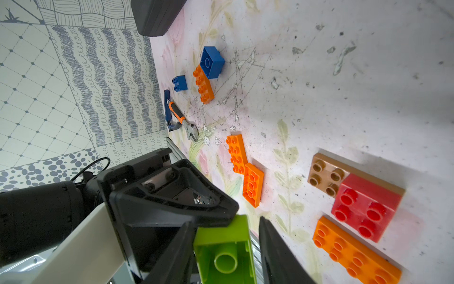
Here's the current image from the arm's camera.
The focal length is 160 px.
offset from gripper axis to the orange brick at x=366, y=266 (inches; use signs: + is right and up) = [5.0, -2.8]
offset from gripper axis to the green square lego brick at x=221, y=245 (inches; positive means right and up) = [-0.1, -0.1]
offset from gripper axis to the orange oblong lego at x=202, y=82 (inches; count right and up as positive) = [-1.7, 1.7]
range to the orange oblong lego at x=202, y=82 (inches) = 11.7
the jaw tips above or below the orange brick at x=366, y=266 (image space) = above
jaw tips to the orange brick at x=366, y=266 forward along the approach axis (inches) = 0.7
